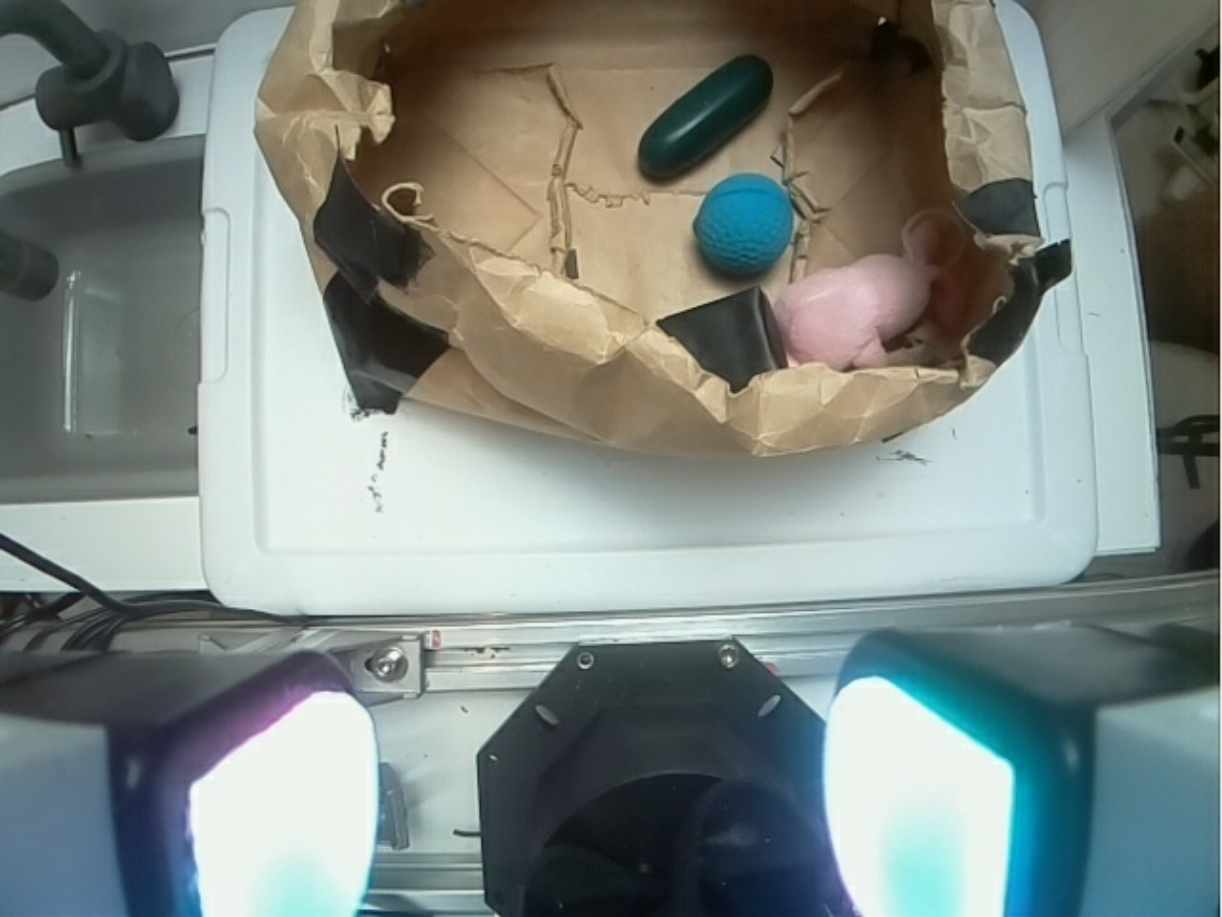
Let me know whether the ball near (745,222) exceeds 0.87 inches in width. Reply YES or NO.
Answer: YES
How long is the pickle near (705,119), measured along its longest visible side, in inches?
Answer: ~3 inches
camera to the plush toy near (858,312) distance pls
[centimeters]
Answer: ~25 centimeters
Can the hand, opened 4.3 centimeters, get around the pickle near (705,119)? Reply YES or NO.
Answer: YES
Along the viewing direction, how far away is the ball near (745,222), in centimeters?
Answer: ~25 centimeters
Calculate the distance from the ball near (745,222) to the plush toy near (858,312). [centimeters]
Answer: ~6 centimeters
